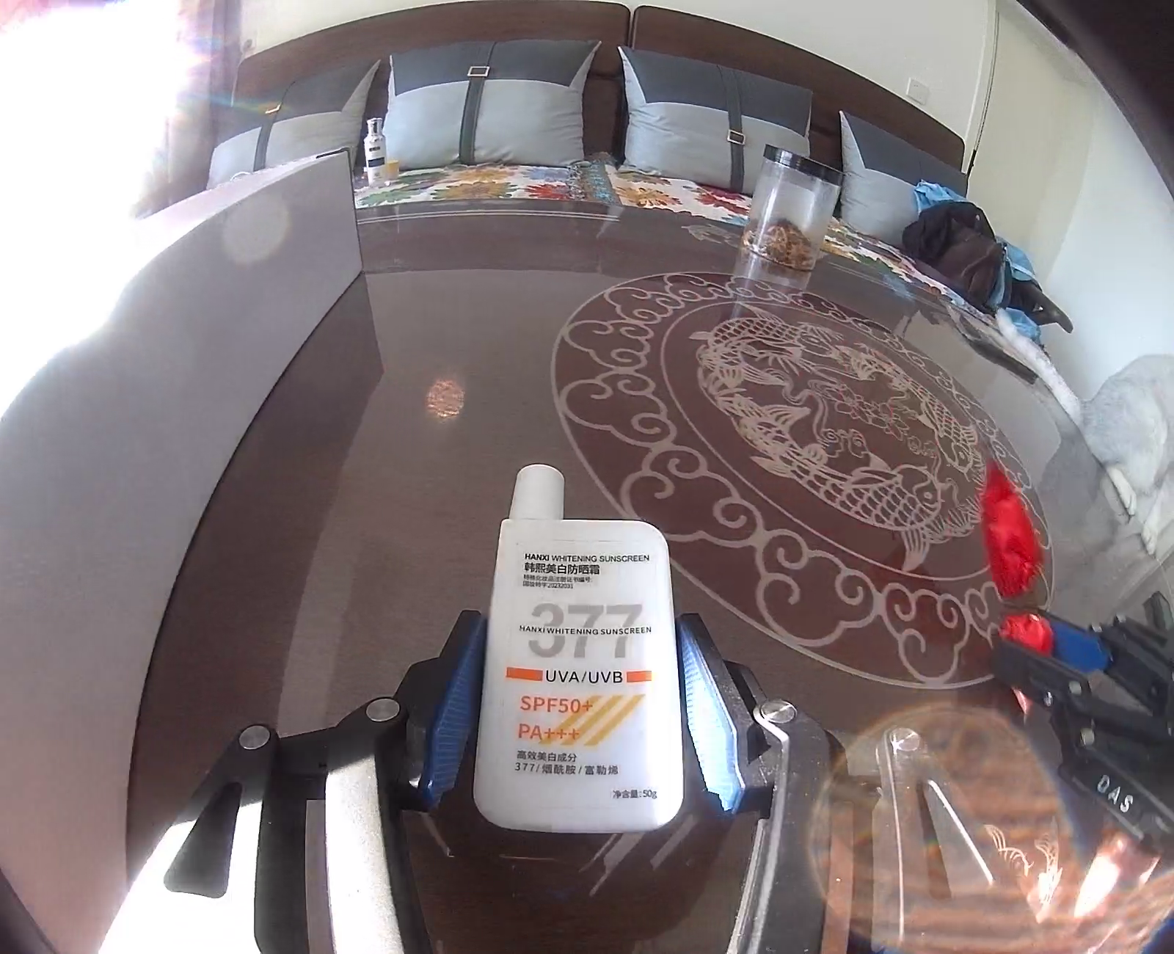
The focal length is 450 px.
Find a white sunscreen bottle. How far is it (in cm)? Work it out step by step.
Pixel: (579, 676)
Endpoints: (484, 645), (680, 657)
Size in pixels = sqrt((680 - 484)^2 + (657 - 645)^2) = 196 px
Physical size ≈ 4.8 cm
Distance = focal length * physical size / size in pixels = 450 * 4.8 / 196 = 11.0 cm
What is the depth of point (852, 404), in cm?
22.3
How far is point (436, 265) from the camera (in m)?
0.288
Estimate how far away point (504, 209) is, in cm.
39.2
